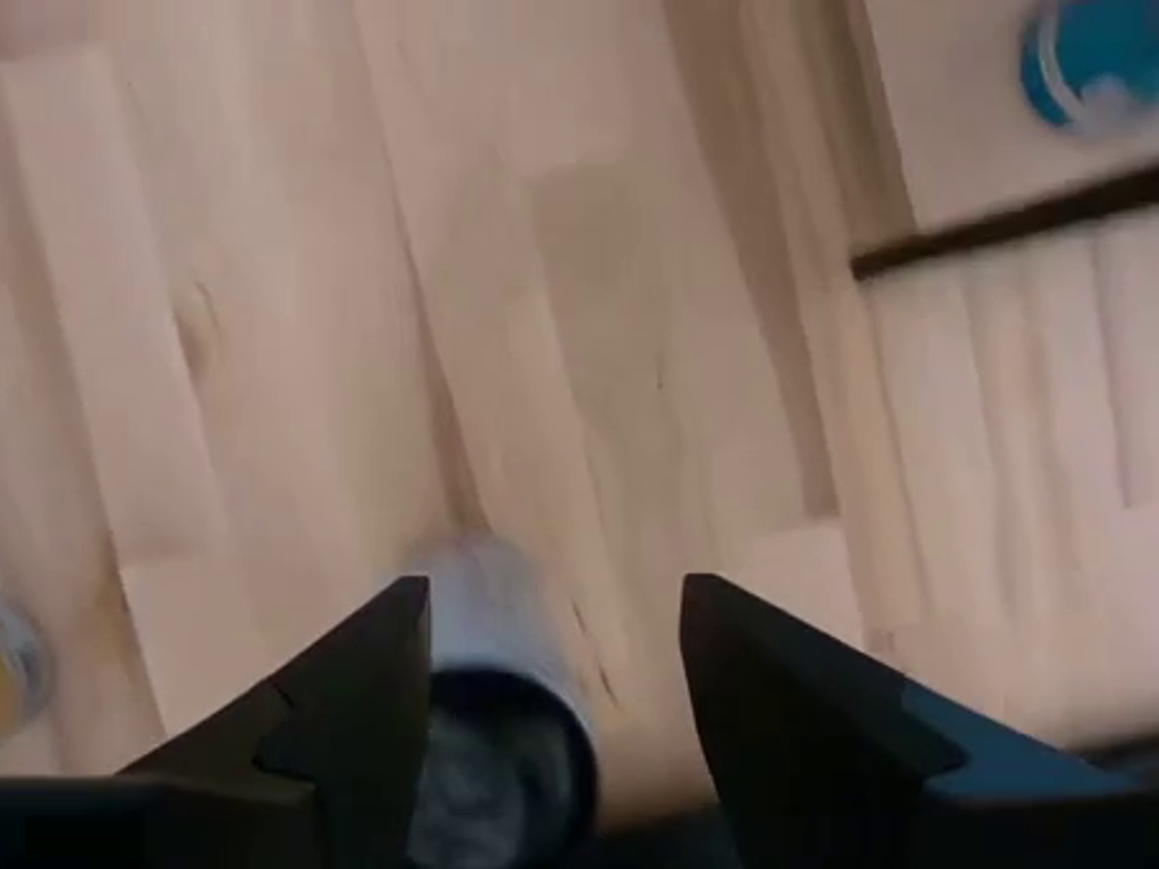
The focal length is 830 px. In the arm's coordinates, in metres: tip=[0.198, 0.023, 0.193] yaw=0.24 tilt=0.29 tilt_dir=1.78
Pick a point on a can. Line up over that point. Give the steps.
Can: pixel (1119, 54)
Spot straight below the gripper: (516, 473)
Error right in the picture ≈ 0.164 m
Error up in the picture ≈ 0.125 m
Picture right, in the arm's axes = (cos(yaw), sin(yaw)) = (cos(0.24), sin(0.24)) = (0.971, 0.238)
Picture up, in the arm's axes = (-sin(yaw), cos(yaw)) = (-0.238, 0.971)
Move = error right × picture right + error up × picture up = 0.164 × (0.971, 0.238) + 0.125 × (-0.238, 0.971) = (0.129, 0.160) m
Target = tip + move = (0.198, 0.023) + (0.129, 0.160) = (0.327, 0.183) m
Distance to move = √(0.129² + 0.160²) = 0.206 m
Lined up before the move (within 0.02 m)? 0.206 ≥ 0.02, so no
